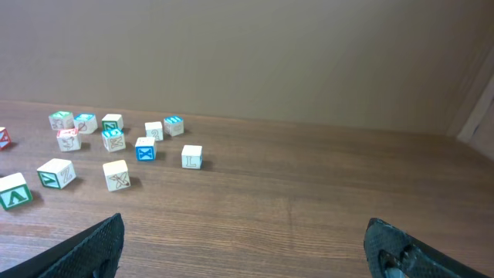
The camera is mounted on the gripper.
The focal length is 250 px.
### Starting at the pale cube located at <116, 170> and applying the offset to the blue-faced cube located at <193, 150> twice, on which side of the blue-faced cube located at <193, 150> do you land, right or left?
right

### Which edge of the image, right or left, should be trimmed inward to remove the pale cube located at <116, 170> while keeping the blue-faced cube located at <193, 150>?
left

